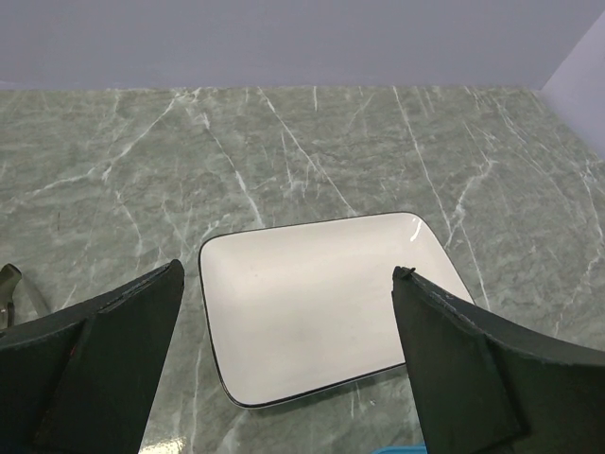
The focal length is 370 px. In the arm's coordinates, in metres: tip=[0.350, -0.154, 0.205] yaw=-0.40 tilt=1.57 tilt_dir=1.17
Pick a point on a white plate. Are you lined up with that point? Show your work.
White plate: pixel (297, 295)
Where the gripper would land if lowered vertically: (245, 389)
Error right in the image ≈ 0.039 m
Error up in the image ≈ 0.090 m
Image right, in the arm's axes = (cos(yaw), sin(yaw)) = (cos(-0.40), sin(-0.40)) = (0.921, -0.389)
Image up, in the arm's axes = (-sin(yaw), cos(yaw)) = (0.389, 0.921)
Move = error right × image right + error up × image up = 0.039 × (0.921, -0.389) + 0.090 × (0.389, 0.921) = (0.071, 0.068) m
New position = tip + move = (0.350, -0.154) + (0.071, 0.068) = (0.421, -0.086) m
Distance to move = √(0.071² + 0.068²) = 0.098 m
Lined up (within 0.02 m)? 0.098 ≥ 0.02, so no
